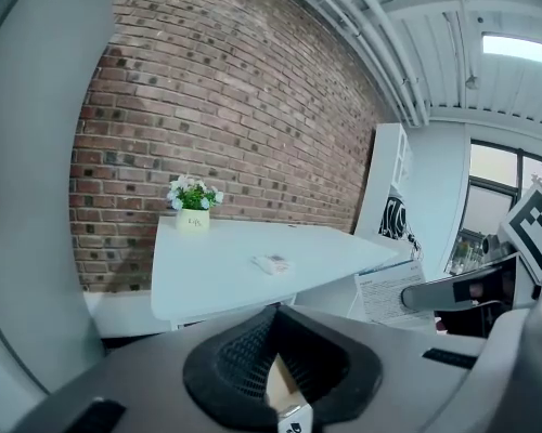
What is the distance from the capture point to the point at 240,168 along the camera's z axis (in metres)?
0.82

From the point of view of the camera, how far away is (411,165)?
1.92 m

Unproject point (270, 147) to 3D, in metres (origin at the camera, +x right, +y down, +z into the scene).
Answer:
(-0.003, -0.390, 0.896)

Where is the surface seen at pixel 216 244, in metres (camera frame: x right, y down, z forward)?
(-0.166, 0.082, 0.476)

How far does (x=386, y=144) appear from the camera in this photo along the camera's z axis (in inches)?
55.36

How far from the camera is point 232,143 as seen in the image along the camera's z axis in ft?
2.52

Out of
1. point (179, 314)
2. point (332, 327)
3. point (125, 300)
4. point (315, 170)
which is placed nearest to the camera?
point (332, 327)

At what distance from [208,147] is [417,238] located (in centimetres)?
285.5

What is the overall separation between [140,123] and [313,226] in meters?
1.20

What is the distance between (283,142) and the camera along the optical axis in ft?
3.07

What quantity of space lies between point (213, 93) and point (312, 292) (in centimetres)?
123.5

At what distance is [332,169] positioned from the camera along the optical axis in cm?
126.0

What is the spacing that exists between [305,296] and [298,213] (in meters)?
0.58

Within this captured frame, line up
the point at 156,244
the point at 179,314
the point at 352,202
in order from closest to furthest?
the point at 179,314
the point at 156,244
the point at 352,202

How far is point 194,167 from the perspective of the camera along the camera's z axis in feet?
2.27

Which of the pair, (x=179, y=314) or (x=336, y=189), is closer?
(x=179, y=314)

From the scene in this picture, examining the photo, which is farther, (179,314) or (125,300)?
(125,300)

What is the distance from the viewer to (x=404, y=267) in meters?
0.16

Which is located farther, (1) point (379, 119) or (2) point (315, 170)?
(1) point (379, 119)

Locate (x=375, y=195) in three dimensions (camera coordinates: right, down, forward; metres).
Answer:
(1.044, -0.227, 1.482)

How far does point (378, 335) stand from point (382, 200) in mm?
1730

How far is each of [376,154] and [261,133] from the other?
132.3cm

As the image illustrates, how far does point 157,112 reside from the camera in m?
0.54
